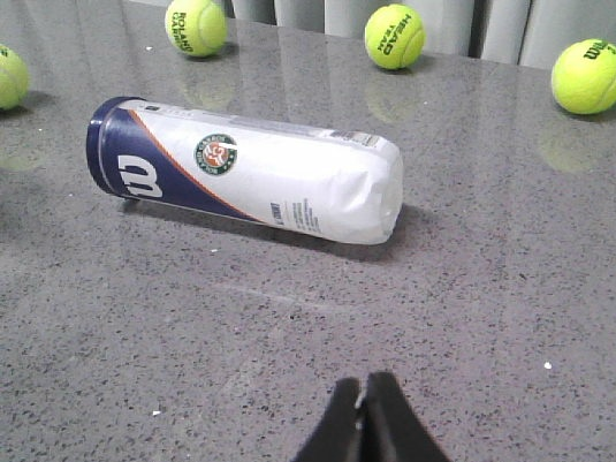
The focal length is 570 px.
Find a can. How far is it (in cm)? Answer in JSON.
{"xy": [326, 183], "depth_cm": 35.1}
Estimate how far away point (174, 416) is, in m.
0.291
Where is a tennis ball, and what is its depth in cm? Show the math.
Position in the image: (590, 80)
Opposite edges: (590, 39), (590, 113)
Size in the image = 113 - 39 = 74 px
Actual size ≈ 6.5 cm
Depth = focal length * actual size / size in the image = 570 * 6.5 / 74 = 50.1 cm
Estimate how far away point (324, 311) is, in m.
0.347
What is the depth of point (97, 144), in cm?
39.2
